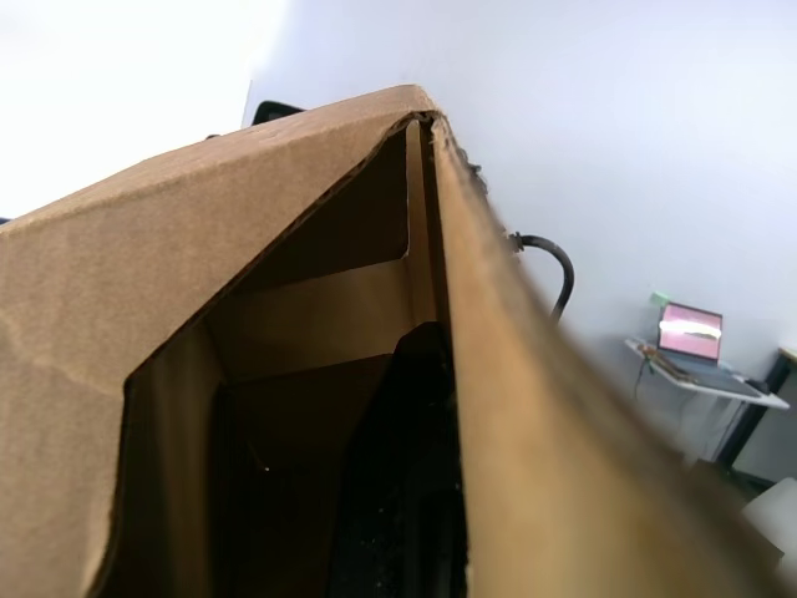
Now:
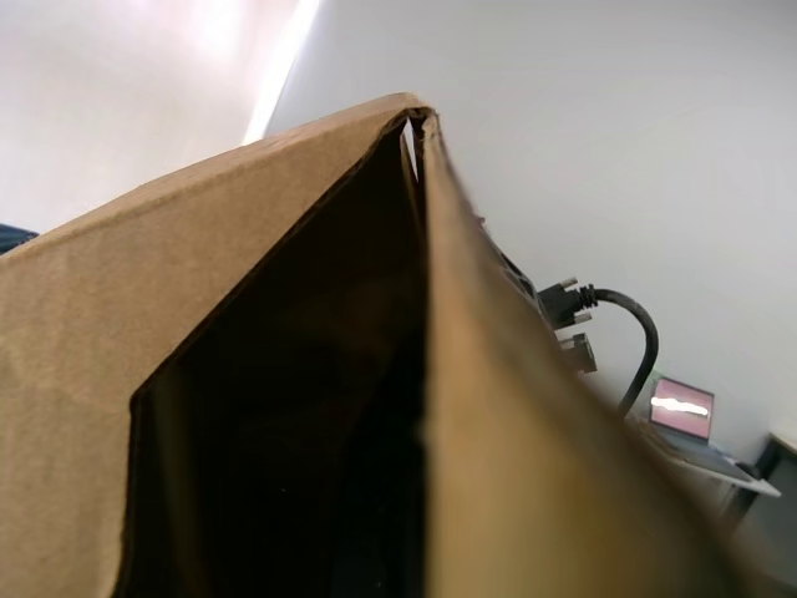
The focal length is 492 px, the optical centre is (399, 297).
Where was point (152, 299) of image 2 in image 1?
moved
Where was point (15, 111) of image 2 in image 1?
out of view
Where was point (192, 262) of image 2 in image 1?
moved
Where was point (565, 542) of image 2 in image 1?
on the gripper
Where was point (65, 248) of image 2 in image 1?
on the gripper
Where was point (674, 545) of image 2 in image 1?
on the gripper
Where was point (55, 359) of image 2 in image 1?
moved
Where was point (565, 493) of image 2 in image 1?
on the gripper
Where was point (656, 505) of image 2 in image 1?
on the gripper
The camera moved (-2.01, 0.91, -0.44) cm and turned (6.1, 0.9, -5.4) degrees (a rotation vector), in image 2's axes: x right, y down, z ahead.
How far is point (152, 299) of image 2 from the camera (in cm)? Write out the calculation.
In image 1: it moved, so can't triangulate
Depth by eye ≈ 5.3 cm
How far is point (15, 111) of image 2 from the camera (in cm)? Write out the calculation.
In image 1: out of view, so can't triangulate
Depth by eye ≈ 105.5 cm
